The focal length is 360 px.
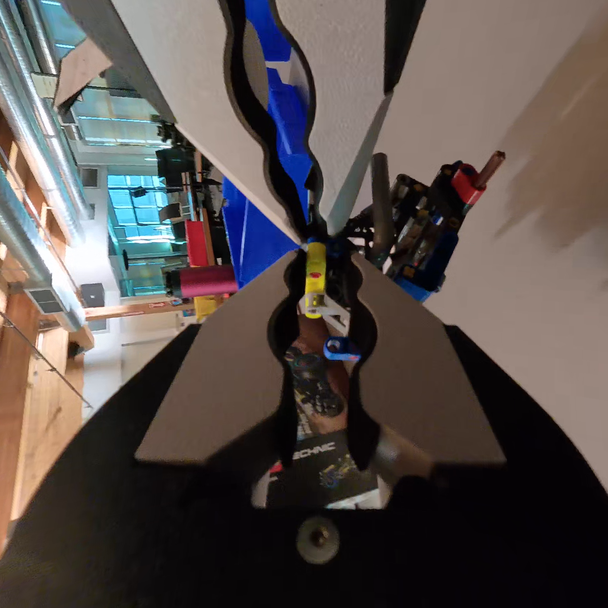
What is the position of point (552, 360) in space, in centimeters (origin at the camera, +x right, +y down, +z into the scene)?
(14.1, 3.1, 19.8)

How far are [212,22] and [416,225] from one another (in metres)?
0.097

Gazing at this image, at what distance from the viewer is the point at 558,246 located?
18.6 centimetres

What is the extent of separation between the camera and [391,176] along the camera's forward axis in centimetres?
32.9

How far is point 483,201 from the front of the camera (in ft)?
0.756

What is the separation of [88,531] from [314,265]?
0.321ft

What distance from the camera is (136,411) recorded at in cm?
7.5

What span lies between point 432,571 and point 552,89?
0.228 metres

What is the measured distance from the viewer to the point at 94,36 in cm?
8.8

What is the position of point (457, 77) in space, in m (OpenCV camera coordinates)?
(0.106, -0.158, 0.238)

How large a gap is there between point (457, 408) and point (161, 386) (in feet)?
0.208

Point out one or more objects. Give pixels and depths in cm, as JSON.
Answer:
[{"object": "white table", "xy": [588, 51], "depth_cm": 16.0}, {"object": "red connector", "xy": [468, 184], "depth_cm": 14.0}, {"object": "blue bin", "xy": [260, 236], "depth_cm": 55.0}]

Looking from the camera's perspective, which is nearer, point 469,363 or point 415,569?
point 415,569

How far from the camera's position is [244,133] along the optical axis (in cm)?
10.4

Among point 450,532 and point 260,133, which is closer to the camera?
point 450,532

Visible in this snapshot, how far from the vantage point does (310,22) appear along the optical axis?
8.1 cm

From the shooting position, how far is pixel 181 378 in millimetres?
82
